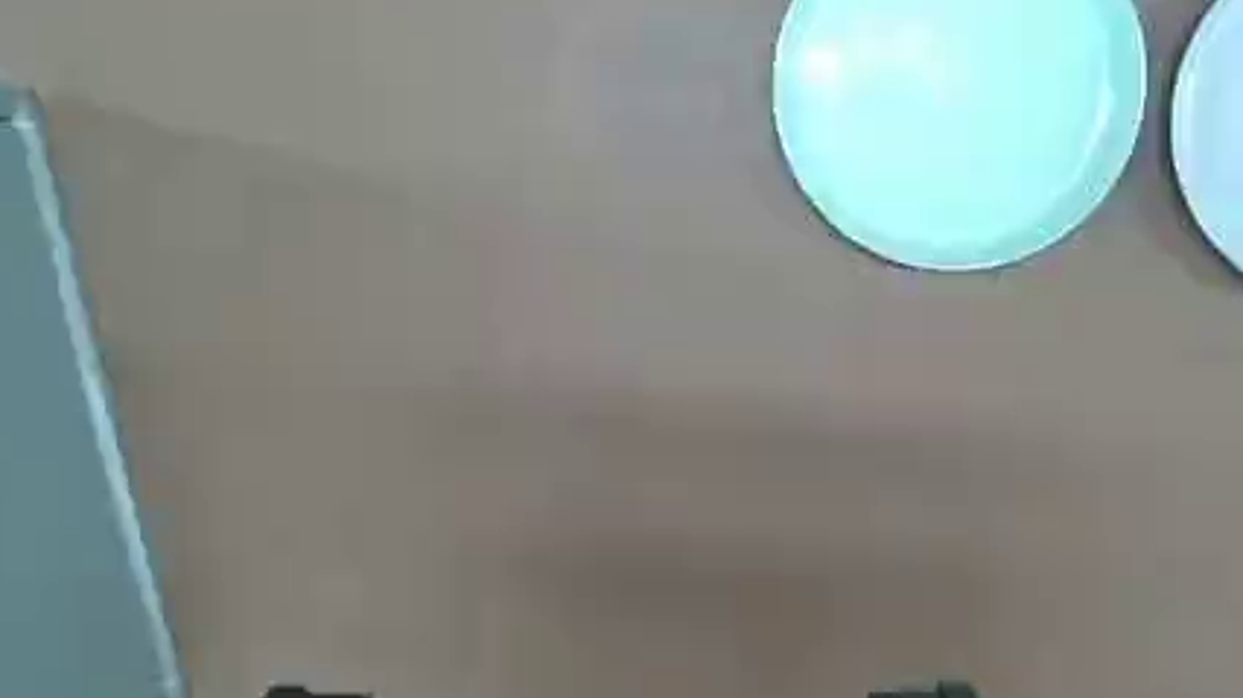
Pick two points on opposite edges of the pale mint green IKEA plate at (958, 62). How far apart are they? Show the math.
Physical size ≈ 18.6 cm
Edge pixels: (774, 81), (1145, 81)
Size in the image = 1145 - 774 = 371 px
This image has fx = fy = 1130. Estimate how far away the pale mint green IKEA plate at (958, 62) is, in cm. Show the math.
Depth = focal length × physical size / size in the image = 1130 × 18.6 / 371 = 56.7 cm
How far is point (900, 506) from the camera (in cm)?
60.4
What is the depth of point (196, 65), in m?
0.58
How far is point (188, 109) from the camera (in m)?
0.59
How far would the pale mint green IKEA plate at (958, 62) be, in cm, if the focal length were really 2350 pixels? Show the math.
Depth = focal length × physical size / size in the image = 2350 × 18.6 / 371 = 117.8 cm
